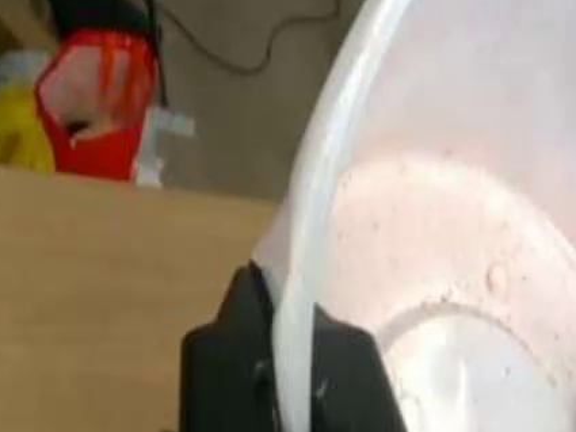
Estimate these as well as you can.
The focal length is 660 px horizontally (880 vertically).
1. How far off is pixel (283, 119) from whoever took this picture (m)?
2.275 metres
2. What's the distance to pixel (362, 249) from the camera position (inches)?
8.1 inches
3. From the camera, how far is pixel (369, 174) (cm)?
20.9 centimetres
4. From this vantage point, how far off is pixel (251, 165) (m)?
2.079 metres
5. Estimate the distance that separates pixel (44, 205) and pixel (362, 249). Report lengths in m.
0.472 metres
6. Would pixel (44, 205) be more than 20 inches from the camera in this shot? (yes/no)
Yes
